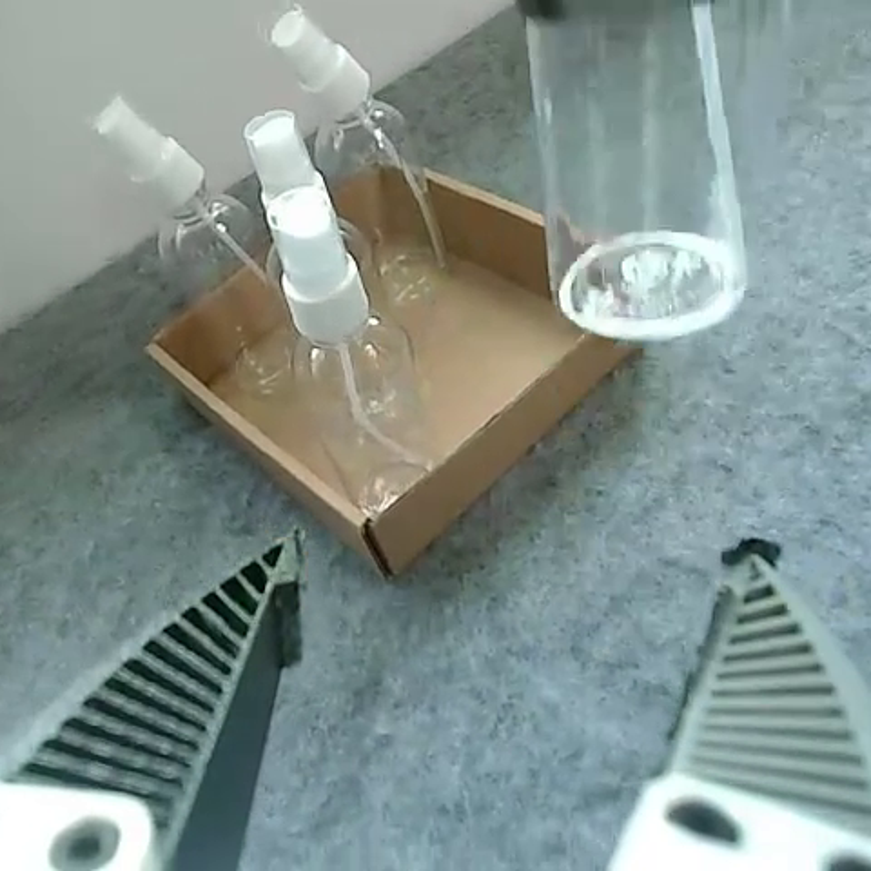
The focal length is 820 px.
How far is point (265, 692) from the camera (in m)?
0.113
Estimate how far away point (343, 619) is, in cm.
30.7
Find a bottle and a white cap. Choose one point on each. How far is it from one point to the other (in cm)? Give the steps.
Bottle: at (356, 381), depth ≈ 25.9 cm
White cap: at (160, 164), depth ≈ 29.9 cm
Offset across the image ≈ 10.7 cm
Depth offset = 29.9 - 25.9 = 4.0 cm
Distance = sqrt(offset across the image^2 + depth offset^2) = sqrt(10.7^2 + 4.0^2) = 11.4 cm
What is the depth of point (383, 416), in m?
0.272
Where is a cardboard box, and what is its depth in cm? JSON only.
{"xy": [507, 367], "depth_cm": 35.5}
